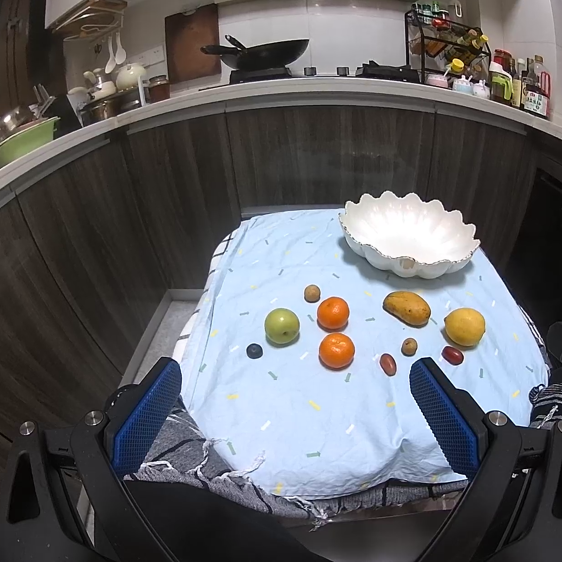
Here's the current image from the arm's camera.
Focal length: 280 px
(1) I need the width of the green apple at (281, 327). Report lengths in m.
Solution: 0.048 metres
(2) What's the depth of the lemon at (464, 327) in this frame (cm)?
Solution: 32.7 centimetres
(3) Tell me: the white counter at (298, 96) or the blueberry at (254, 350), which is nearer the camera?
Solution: The blueberry
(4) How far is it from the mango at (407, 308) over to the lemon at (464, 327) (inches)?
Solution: 3.6 inches
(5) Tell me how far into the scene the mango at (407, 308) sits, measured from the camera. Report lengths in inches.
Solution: 15.1 inches
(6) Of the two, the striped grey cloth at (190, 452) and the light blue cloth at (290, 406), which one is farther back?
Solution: The light blue cloth
